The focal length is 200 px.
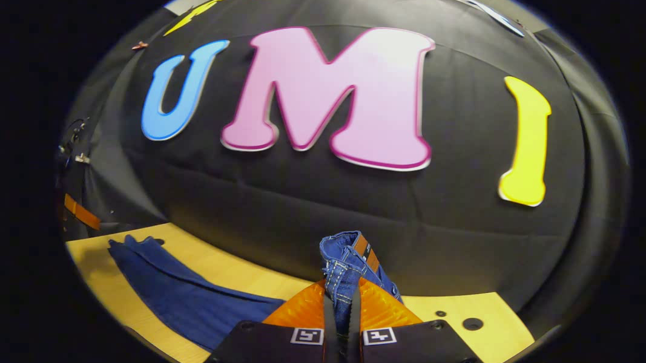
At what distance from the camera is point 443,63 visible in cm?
25.7

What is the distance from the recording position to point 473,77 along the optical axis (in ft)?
0.809

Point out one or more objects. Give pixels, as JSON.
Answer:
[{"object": "waist", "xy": [348, 262]}]

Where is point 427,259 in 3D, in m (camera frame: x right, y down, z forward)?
(0.255, 0.218, 0.392)

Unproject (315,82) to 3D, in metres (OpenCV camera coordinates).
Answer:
(-0.019, -0.214, 0.327)

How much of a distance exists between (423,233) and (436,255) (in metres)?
0.086

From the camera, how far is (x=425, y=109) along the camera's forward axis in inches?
11.61

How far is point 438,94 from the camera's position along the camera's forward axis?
0.280 m

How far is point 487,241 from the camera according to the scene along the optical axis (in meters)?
0.333

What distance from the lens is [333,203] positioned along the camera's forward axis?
1.347 ft

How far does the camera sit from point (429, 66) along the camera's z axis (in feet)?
0.875

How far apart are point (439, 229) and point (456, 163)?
0.174m

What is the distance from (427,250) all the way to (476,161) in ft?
0.856

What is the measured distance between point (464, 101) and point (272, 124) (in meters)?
0.391

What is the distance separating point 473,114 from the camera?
0.885 feet

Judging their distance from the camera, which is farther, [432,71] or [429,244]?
[429,244]

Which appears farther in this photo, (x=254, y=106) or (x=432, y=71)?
(x=254, y=106)
